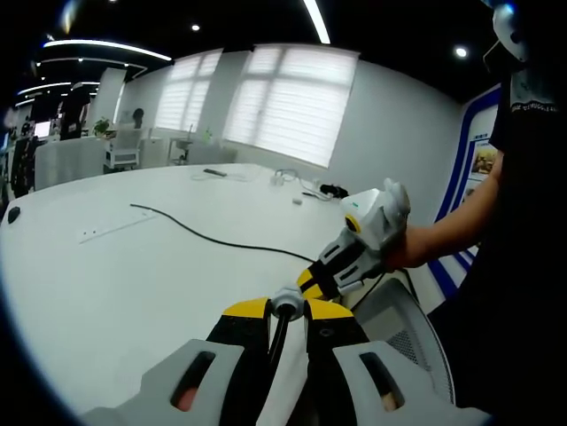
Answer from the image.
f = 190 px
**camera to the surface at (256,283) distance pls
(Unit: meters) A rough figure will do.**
about 0.40 meters

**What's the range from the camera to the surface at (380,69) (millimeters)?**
about 1723 millimeters

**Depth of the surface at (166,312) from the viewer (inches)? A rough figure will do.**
about 10 inches

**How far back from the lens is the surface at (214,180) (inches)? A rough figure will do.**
about 42 inches

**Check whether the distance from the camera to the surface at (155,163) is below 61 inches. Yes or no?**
no

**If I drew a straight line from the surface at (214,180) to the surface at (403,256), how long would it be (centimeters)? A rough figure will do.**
about 107 centimeters

